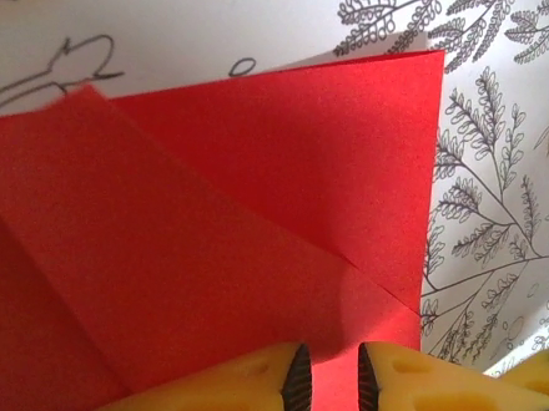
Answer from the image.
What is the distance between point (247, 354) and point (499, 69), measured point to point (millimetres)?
approx. 80 mm

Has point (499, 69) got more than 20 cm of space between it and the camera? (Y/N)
N

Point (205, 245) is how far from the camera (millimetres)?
approx. 72 mm

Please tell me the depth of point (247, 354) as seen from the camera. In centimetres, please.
approx. 8.4 cm

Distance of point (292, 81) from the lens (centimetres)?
approx. 7.1 cm

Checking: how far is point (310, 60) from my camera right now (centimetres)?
approx. 7.3 cm

